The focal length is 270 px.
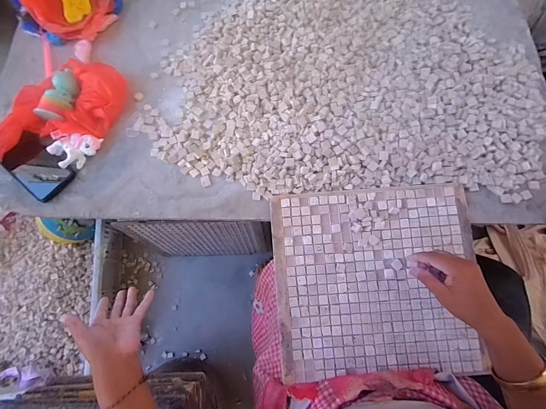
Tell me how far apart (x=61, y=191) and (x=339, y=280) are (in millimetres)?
557

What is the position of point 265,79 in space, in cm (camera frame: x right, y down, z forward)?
(-1.4, -25.3, 54.5)

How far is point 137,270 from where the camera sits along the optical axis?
0.970 metres

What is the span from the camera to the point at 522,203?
1.609 feet

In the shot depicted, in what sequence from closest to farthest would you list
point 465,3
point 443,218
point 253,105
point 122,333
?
1. point 122,333
2. point 443,218
3. point 253,105
4. point 465,3

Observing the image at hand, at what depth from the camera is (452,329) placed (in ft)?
1.461

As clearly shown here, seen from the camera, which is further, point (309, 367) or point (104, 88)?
point (104, 88)

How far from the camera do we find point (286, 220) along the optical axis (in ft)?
1.599

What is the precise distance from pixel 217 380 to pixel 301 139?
2.561 ft

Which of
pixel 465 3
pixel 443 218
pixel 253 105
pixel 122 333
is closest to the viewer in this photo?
pixel 122 333

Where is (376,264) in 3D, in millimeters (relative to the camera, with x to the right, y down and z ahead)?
(179, 104, 468)

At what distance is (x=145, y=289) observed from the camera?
96.5 centimetres

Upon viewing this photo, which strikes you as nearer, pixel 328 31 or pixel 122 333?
pixel 122 333

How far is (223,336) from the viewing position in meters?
0.894

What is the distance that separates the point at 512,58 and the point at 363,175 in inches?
17.55

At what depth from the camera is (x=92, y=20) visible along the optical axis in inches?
24.42

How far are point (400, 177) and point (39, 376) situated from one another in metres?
1.088

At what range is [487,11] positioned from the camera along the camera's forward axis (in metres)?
0.616

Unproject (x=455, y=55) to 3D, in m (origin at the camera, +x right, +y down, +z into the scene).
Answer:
(0.375, -0.306, 0.556)

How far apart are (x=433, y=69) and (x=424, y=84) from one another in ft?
0.180

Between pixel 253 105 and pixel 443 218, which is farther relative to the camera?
pixel 253 105

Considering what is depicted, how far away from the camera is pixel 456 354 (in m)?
0.440

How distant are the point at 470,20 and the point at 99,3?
0.844 metres
